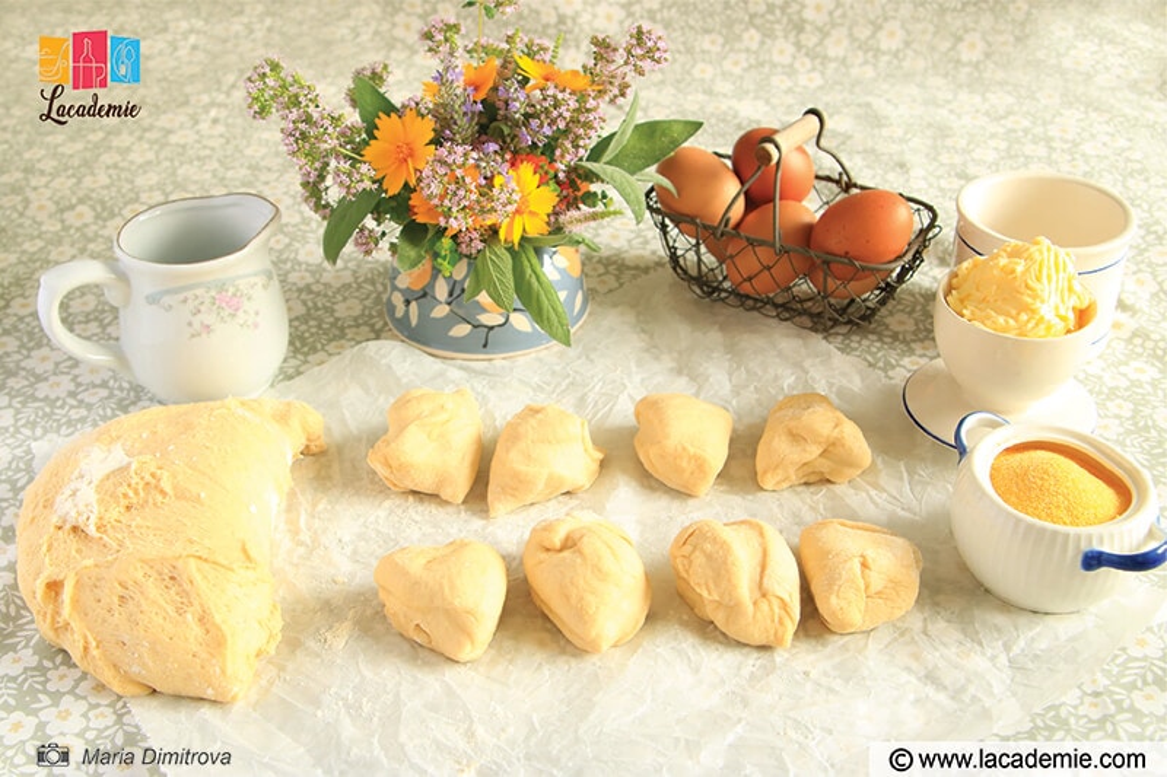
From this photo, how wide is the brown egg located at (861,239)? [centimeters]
4.7 centimeters.
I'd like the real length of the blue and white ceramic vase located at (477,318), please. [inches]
4.3 inches.
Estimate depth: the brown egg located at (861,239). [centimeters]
92.8 centimeters.
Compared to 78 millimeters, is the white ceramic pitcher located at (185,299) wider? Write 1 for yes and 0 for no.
1
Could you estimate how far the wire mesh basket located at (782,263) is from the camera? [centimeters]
95.8 centimeters.
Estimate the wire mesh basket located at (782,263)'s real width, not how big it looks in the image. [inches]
5.7 inches.
